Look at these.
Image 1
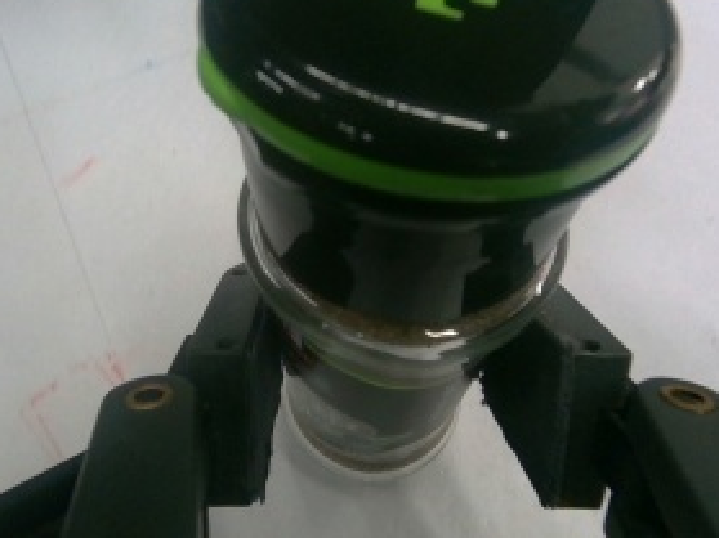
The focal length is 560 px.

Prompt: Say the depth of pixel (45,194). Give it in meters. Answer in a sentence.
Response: From where the picture was taken, pixel (45,194) is about 0.183 m away.

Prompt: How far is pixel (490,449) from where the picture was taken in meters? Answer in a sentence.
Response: Relative to the camera, pixel (490,449) sits at a depth of 0.141 m.

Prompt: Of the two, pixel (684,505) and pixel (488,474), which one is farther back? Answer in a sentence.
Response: Between pixel (684,505) and pixel (488,474), the object deeper in the scene is pixel (488,474).

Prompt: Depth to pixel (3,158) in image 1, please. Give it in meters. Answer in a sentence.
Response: The distance from the camera to pixel (3,158) in image 1 comes out to 0.191 m.

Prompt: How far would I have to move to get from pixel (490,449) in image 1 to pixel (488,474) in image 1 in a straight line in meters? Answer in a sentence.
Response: The direct distance between pixel (490,449) in image 1 and pixel (488,474) in image 1 works out to 0.006 m.

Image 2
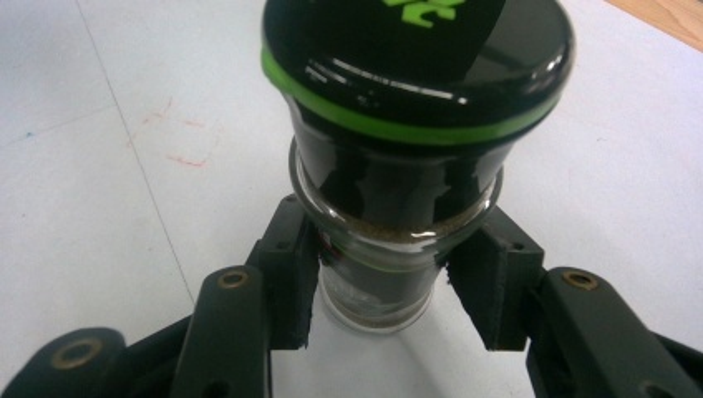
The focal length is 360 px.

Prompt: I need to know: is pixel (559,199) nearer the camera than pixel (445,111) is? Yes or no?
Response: no

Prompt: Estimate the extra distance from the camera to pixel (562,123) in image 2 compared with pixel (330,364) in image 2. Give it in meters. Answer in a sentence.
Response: The range offset of pixel (562,123) in image 2 beyond pixel (330,364) in image 2 is 0.056 m.

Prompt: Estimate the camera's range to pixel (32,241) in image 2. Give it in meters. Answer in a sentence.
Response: The depth at pixel (32,241) in image 2 is 0.147 m.

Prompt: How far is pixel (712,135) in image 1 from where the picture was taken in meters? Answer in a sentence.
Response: Pixel (712,135) in image 1 appears at a camera distance of 0.197 m.

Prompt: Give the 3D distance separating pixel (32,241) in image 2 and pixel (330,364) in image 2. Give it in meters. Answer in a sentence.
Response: A straight line from pixel (32,241) in image 2 to pixel (330,364) in image 2 would be 0.133 m long.

